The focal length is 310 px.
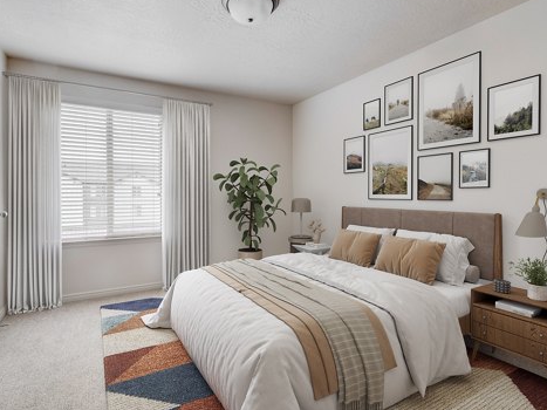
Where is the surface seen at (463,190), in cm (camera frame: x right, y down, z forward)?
(172, -14, 297)

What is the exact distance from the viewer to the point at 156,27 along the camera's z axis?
8.73ft

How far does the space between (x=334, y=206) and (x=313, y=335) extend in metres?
2.86

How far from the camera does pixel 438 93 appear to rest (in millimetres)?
3116

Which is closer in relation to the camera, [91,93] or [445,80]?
[445,80]

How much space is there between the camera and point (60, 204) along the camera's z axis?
3.44 meters

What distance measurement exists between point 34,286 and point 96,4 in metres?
2.95

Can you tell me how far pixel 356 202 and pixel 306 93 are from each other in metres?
1.78

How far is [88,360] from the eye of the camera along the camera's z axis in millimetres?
2363

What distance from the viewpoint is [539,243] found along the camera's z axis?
8.27 feet

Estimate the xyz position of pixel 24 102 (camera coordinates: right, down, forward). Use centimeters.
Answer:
(-271, -111, 319)

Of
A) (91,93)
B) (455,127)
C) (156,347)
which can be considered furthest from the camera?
(91,93)

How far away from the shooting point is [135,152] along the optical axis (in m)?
4.00

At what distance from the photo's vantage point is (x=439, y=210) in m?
3.16

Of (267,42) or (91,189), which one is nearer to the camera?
(267,42)

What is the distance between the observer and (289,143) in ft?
17.0

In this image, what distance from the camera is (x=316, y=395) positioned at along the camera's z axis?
1535 millimetres

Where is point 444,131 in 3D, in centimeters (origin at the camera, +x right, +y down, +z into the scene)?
(162, -70, 308)

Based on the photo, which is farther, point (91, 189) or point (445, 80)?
point (91, 189)

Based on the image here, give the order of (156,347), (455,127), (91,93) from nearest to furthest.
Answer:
(156,347) < (455,127) < (91,93)

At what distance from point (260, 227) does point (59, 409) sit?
315cm

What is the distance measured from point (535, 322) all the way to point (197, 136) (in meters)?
3.86

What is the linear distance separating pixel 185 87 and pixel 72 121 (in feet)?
4.92
